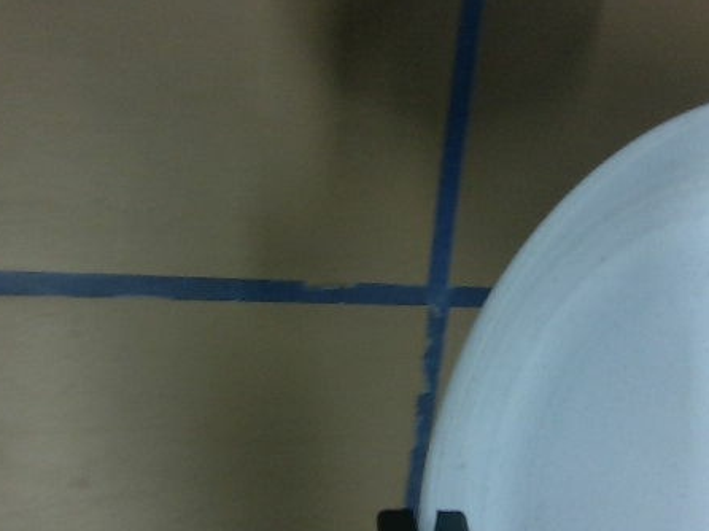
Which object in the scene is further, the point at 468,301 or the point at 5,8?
the point at 468,301

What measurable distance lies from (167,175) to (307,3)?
3.58 inches

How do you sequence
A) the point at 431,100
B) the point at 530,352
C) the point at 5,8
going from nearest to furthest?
the point at 530,352 < the point at 5,8 < the point at 431,100

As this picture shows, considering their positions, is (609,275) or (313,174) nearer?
(609,275)

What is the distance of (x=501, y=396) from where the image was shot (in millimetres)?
184

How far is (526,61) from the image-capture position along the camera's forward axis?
13.11 inches

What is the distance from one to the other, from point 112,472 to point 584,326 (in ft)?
0.726

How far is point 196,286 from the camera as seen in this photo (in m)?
0.314

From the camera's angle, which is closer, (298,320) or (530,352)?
(530,352)

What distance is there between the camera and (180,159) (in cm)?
30.5

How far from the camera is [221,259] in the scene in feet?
1.034

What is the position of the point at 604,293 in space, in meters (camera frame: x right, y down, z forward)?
(0.065, 0.007, 0.190)

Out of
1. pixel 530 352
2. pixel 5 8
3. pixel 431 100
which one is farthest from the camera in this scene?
pixel 431 100

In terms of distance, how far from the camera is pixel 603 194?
17.2 cm

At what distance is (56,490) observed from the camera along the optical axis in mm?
313

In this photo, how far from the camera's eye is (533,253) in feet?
0.558

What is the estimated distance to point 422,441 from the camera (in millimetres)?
350

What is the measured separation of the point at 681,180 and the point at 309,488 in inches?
8.92

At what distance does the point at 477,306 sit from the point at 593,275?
0.523ft

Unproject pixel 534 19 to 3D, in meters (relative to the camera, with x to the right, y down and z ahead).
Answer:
(0.080, -0.109, 0.331)

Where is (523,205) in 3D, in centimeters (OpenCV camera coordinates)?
(7.9, -2.8, 34.3)

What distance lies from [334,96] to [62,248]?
0.128 meters

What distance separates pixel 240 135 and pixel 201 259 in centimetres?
5.5
